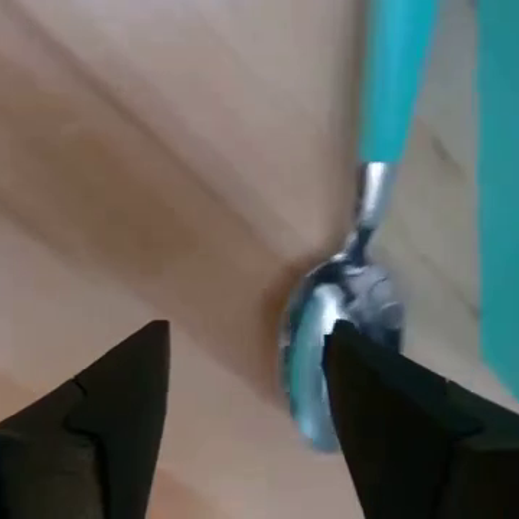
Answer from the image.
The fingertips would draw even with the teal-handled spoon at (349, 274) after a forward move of 2.9 cm.
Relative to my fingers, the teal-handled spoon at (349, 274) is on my right.
